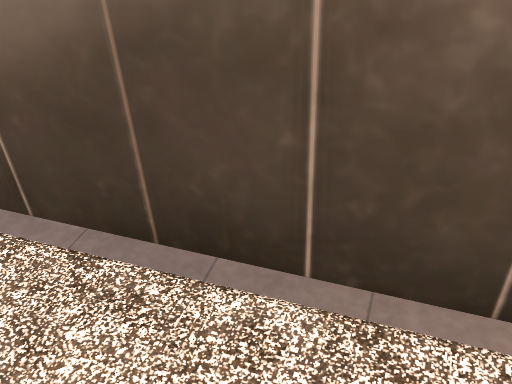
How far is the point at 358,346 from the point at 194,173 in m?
0.269

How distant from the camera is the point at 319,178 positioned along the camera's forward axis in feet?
1.721

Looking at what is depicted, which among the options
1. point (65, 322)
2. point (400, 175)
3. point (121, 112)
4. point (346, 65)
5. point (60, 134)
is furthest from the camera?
point (60, 134)

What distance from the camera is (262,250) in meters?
0.620

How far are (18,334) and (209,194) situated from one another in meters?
0.260

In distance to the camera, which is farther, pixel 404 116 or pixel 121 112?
pixel 121 112

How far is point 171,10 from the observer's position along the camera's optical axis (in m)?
0.467

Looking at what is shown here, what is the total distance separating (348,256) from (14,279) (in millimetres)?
404

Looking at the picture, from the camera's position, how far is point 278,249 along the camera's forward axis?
0.609 meters

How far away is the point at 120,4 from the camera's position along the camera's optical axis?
48.1 centimetres

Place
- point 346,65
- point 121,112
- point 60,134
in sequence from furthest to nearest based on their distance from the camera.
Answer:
point 60,134, point 121,112, point 346,65

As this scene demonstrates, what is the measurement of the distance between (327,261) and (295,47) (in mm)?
269

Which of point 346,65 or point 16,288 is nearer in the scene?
point 346,65

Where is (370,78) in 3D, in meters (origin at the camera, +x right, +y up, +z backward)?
(0.105, 0.104, -0.440)

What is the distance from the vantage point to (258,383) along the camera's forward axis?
46.1 cm

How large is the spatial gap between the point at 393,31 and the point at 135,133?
0.316 m

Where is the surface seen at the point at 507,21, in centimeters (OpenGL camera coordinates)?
(19.7, 13.3, -37.7)

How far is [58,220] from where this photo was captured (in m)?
0.730

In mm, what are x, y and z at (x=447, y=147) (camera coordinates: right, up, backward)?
(181, 42, -455)

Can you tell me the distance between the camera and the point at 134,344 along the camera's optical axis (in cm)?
50.2

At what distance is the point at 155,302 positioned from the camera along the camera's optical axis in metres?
0.547

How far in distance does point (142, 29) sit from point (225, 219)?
0.245 m

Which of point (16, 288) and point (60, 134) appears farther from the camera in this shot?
point (60, 134)
